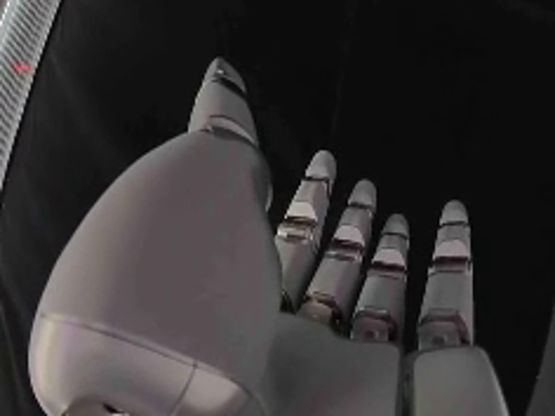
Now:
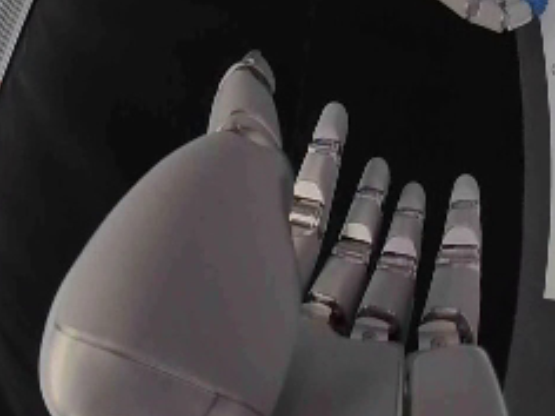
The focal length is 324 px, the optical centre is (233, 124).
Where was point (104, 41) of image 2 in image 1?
[136, 34]
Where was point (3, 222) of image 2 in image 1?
[39, 210]
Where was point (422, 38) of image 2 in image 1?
[467, 53]
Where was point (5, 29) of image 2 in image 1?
[39, 17]
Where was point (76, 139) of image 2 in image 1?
[109, 135]
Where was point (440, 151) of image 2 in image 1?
[479, 181]
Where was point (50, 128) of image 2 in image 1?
[84, 120]
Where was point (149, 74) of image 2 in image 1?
[181, 72]
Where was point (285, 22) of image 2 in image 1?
[322, 25]
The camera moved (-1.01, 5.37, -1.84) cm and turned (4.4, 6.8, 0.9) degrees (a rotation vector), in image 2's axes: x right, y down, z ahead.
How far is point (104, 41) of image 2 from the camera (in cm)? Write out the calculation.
Match in image 1: (136, 34)
Lens distortion: too large to triangulate
Depth ≈ 79.7 cm
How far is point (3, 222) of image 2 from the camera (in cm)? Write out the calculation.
Match in image 1: (39, 210)
Lens distortion: too large to triangulate
Depth ≈ 78.5 cm
